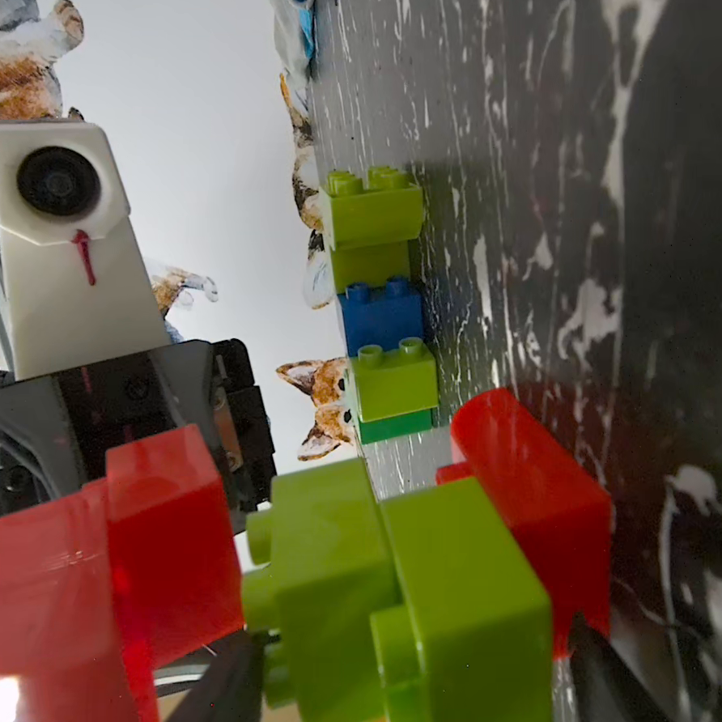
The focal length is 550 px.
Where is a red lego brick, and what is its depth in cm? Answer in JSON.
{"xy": [548, 496], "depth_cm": 9.4}
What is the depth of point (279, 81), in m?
0.72
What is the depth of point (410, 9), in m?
0.16
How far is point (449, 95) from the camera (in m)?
0.14
